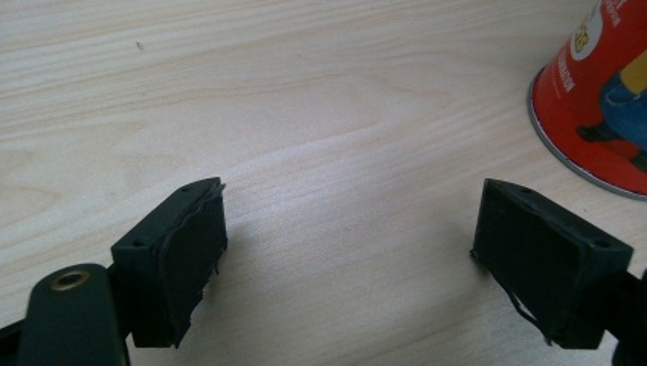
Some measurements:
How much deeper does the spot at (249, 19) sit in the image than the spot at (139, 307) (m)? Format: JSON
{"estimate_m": 0.094}
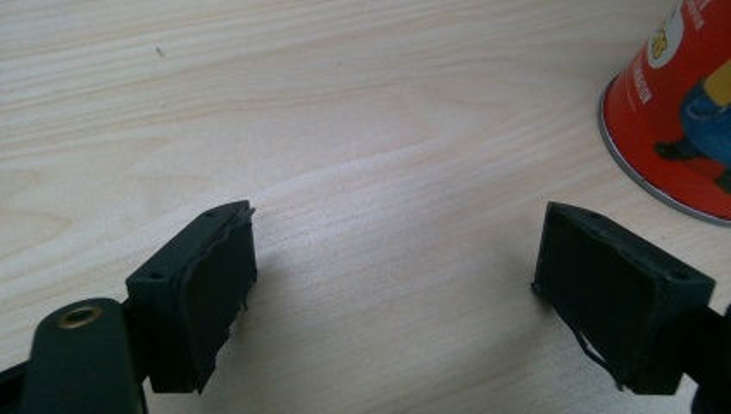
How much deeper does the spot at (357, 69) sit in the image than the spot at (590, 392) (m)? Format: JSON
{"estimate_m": 0.052}
